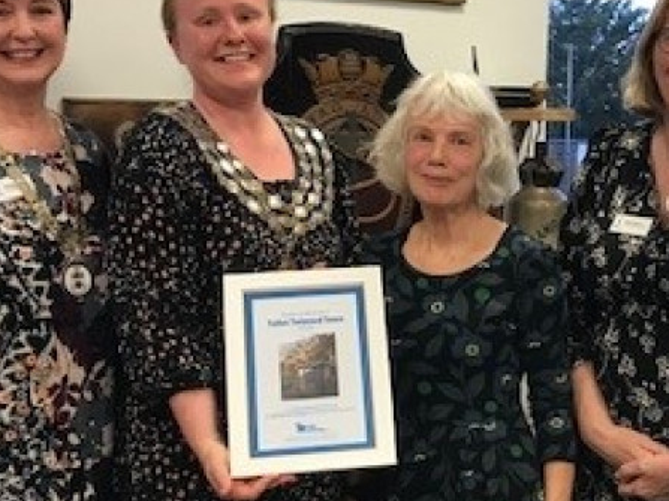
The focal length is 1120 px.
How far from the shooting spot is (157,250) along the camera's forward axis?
5.17 feet

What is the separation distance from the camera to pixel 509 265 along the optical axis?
5.37 feet

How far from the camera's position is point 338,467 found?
5.12 ft

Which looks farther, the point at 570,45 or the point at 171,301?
the point at 570,45

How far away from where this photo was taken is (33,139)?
5.53ft

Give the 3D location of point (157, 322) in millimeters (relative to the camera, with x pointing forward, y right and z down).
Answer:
(1573, -242, 98)

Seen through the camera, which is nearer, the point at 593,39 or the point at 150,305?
the point at 150,305

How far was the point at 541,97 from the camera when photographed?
2.78m

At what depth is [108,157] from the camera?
1.78 m

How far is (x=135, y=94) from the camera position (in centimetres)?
260

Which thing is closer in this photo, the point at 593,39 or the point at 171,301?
the point at 171,301

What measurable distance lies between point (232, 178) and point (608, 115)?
2447mm

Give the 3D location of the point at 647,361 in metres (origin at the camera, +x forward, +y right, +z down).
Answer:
(1.66, 0.47, 0.16)

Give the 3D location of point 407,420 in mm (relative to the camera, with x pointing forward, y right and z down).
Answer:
(1659, 108, 249)

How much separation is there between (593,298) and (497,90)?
48.3 inches

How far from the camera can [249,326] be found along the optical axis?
156 centimetres

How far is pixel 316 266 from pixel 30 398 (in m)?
0.45

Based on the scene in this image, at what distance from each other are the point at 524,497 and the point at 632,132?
23.7 inches

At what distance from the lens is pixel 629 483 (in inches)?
65.0

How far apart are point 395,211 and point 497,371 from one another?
783 millimetres

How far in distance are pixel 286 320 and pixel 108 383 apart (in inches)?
12.7
